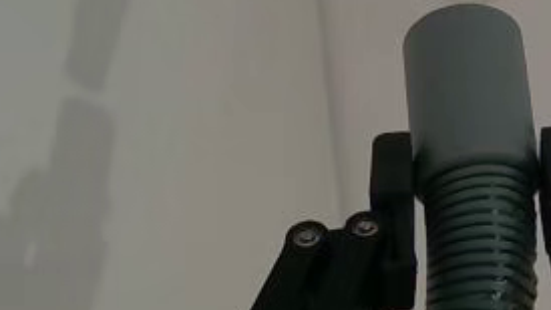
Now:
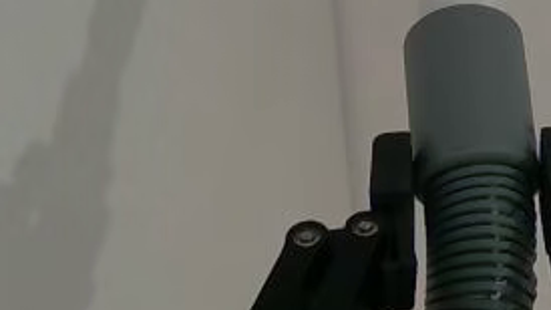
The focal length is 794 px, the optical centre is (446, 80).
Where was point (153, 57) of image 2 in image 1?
[137, 49]
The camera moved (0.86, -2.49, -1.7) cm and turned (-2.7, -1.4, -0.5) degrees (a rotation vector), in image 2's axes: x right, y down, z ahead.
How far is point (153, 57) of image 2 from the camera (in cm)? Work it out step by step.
In image 1: (137, 49)
Lens distortion: small
Corrected for the turn = (137, 49) rotated by (2.7, 1.4, 0.5) degrees = (159, 9)
Shift in y = 9 - 57 = -48 px
Pixels from centre = 9 - 80 = -71 px
Depth = (focal length * move down - pixels from centre * move ahead) / shift = (794 * (-2.49) - (-71) * (-1.7)) / (-48) = (-1977.06 - 120.7) / (-48) = -2097.76 / (-48) = 43.7 cm
